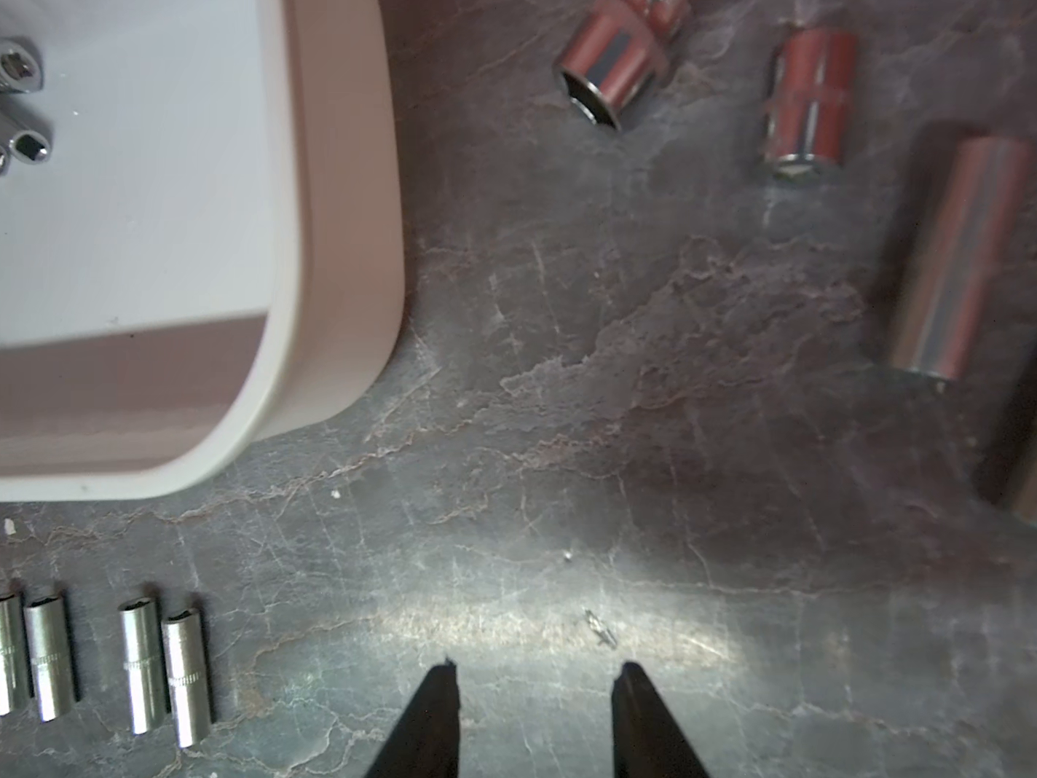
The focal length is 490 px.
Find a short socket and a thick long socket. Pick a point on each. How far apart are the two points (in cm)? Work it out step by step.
Short socket: at (184, 650), depth ~ 18.3 cm
Thick long socket: at (140, 611), depth ~ 18.9 cm
Gap across the image ~ 2.4 cm
Depth gap = 18.9 - 18.3 = 0.6 cm
Distance = sqrt(gap across the image**2 + depth gap**2) = sqrt(2.4**2 + 0.6**2) = 2.5 cm
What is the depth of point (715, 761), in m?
0.14
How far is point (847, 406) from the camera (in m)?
0.13
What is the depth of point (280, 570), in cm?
17.9
